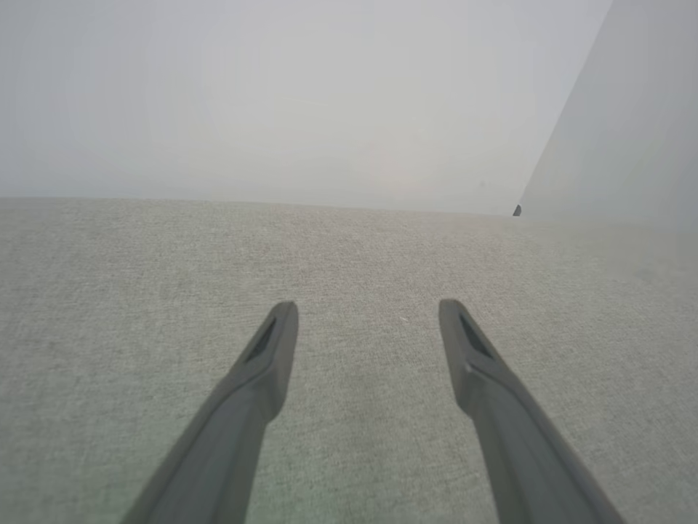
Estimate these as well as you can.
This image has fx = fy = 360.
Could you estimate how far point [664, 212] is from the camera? 91.0 cm
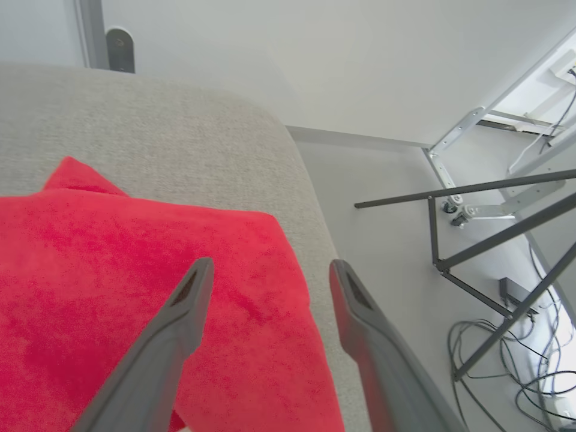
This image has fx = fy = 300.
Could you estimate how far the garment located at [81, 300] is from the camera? 14.0 cm
